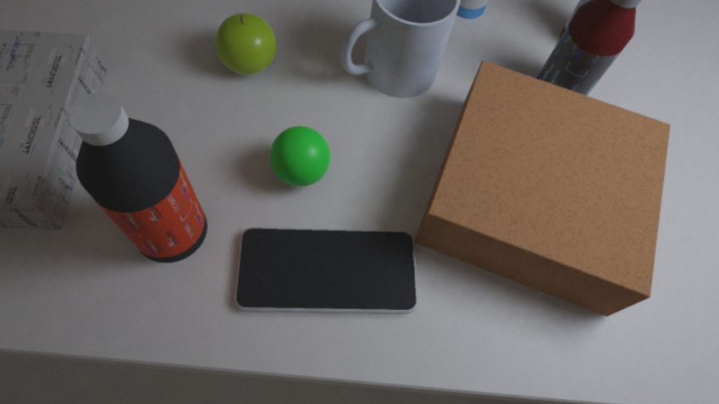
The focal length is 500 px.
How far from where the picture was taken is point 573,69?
19.71 inches

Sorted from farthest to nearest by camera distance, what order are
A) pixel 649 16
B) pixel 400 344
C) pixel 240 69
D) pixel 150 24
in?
pixel 649 16 > pixel 150 24 > pixel 240 69 > pixel 400 344

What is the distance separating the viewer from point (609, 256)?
0.409 metres

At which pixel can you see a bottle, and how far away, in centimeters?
(592, 41), 46.8 centimeters

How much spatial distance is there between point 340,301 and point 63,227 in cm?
26.0

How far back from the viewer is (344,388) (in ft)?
3.654

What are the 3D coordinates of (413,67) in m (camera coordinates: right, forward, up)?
(0.054, 0.502, 0.134)

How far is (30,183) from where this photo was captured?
16.19 inches

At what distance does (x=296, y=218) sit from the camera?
47.3cm

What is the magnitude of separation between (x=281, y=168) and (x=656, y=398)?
37.8 cm

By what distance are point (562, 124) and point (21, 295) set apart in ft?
1.637

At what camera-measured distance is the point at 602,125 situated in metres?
0.467

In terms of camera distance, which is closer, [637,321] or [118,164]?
[118,164]

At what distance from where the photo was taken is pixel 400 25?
457 millimetres

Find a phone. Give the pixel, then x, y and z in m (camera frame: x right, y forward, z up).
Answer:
[326, 271], at (-0.029, 0.443, -0.062)

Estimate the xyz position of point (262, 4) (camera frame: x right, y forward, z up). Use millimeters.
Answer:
(-114, 590, 232)

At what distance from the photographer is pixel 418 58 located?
0.492m

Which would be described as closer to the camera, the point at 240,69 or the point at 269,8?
the point at 240,69

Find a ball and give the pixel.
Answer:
(300, 156)

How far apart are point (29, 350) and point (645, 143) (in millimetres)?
561
